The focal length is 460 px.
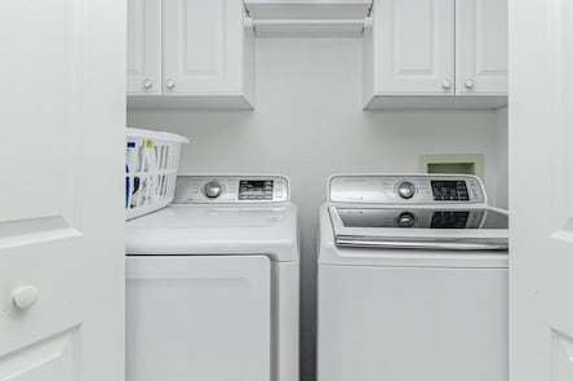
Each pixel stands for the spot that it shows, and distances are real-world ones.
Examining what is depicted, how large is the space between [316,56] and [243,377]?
148cm

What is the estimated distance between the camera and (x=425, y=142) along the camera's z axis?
211 cm

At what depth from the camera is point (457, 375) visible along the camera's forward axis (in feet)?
3.55

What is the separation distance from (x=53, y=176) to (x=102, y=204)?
0.40ft

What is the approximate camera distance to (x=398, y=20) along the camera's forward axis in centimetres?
172

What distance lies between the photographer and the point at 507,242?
3.54 ft

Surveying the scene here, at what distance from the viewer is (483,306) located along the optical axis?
3.49 feet

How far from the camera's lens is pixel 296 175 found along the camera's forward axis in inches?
84.6

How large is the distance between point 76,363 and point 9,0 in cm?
64

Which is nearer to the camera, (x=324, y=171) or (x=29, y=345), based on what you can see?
(x=29, y=345)

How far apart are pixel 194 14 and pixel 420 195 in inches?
45.9

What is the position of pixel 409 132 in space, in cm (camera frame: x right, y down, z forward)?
(58, -27, 211)

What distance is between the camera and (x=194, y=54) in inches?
69.0

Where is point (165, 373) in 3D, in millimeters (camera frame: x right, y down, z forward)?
(-274, 417, 1087)

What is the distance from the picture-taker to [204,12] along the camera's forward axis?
5.70 ft

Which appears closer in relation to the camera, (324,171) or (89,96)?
(89,96)

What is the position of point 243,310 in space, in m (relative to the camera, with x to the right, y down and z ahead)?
(-0.10, 0.27, 1.07)

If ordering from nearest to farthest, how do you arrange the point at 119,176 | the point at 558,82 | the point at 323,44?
the point at 558,82, the point at 119,176, the point at 323,44

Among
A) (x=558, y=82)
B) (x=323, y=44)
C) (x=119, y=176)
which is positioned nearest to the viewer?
(x=558, y=82)

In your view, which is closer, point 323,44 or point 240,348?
point 240,348

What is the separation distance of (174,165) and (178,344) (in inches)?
35.8

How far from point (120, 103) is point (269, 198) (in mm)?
1043

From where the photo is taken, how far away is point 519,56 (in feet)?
2.91
